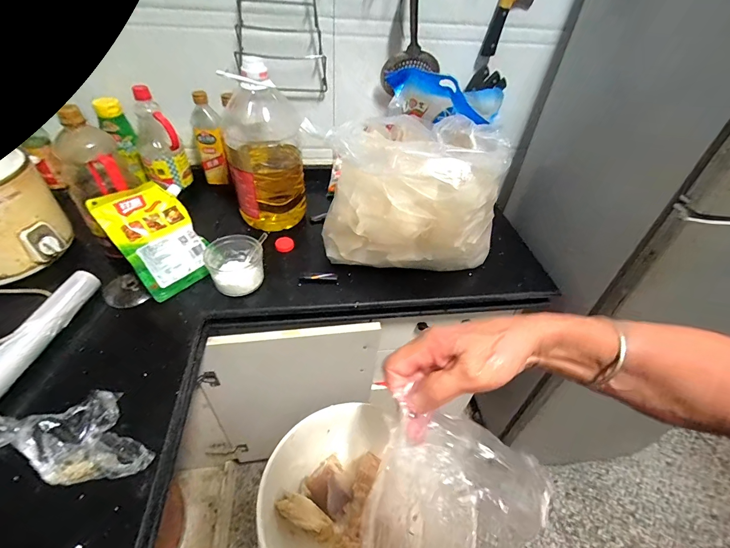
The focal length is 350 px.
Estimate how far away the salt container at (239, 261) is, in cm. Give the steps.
Opposite edges: (204, 264), (263, 264)
Real span ≈ 11.8 cm
Apparent span = 263 - 204 = 59 px
Distance = focal length × real span / apparent span = 350 × 11.8 / 59 = 70.0 cm
